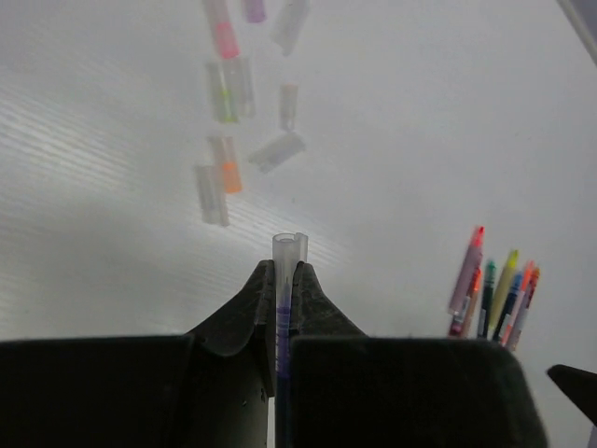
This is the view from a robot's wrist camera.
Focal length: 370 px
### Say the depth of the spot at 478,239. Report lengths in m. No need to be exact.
0.41

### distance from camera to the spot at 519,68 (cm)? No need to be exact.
43

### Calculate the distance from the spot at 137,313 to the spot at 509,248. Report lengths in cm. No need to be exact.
43

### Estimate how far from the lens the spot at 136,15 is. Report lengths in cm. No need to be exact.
22

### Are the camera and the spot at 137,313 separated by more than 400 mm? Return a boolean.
False

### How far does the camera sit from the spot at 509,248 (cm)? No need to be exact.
45

